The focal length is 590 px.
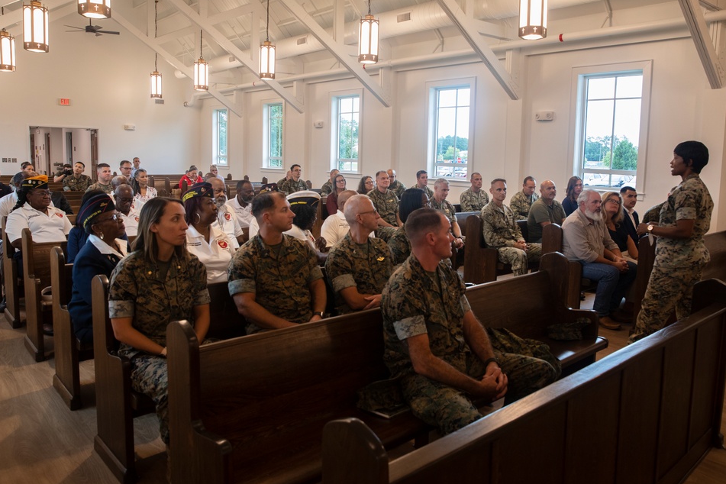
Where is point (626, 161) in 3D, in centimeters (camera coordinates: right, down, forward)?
(366, -112, 820)

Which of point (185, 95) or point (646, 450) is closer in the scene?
point (646, 450)

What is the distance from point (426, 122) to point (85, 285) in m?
8.41

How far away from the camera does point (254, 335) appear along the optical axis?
2.02m

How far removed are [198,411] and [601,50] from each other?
800cm

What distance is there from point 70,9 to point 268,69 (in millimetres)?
7809

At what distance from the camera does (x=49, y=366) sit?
379cm

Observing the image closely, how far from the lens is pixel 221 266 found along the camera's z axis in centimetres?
353

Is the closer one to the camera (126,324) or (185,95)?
(126,324)

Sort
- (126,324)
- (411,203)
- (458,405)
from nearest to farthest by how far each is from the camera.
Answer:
(458,405)
(126,324)
(411,203)

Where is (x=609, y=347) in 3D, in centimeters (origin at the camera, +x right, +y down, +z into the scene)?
(181, 77, 433)

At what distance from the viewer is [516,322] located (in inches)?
120

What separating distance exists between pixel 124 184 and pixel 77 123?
11.7 m

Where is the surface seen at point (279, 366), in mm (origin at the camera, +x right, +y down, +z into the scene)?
(-290, 433, 2062)

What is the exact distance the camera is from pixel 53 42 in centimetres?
1468

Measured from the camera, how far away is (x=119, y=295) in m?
2.41

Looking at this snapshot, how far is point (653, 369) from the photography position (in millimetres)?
2216

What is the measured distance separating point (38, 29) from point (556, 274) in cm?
510

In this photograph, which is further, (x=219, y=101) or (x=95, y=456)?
(x=219, y=101)

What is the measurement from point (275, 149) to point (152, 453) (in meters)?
12.6

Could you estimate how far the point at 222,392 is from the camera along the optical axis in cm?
192

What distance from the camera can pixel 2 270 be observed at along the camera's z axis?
517cm

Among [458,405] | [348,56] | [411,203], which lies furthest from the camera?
[348,56]
